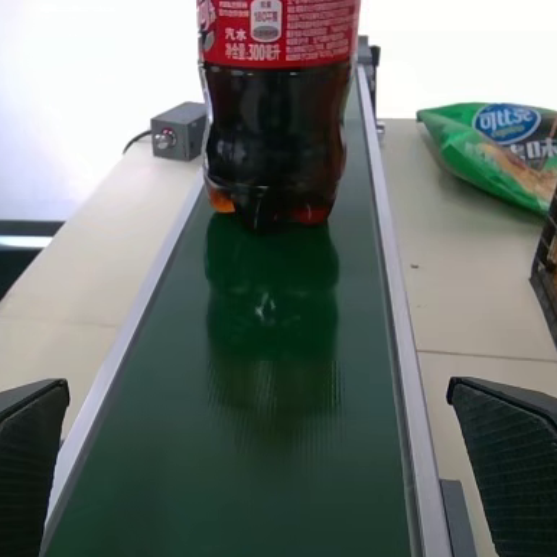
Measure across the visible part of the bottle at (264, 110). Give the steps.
Physical size: about 5.1 cm
Opposite edges: (208, 110), (344, 110)
Size in the image = 344 - 208 = 136 px
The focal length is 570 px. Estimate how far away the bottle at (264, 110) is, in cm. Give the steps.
Depth = focal length * physical size / size in the image = 570 * 5.1 / 136 = 21.4 cm
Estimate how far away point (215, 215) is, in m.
0.251
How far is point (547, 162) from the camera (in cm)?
43.8
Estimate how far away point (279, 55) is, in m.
0.191
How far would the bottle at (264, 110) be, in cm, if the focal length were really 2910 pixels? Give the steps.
Depth = focal length * physical size / size in the image = 2910 * 5.1 / 136 = 109.1 cm
